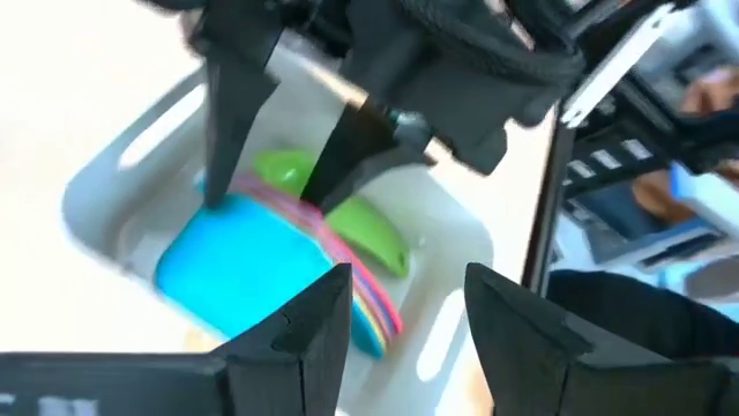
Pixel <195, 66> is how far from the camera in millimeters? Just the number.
264
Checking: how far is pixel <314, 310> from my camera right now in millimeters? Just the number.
75
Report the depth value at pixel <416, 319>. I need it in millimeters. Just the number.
263
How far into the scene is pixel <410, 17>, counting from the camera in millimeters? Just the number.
106
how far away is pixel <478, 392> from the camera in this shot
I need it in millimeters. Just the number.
297
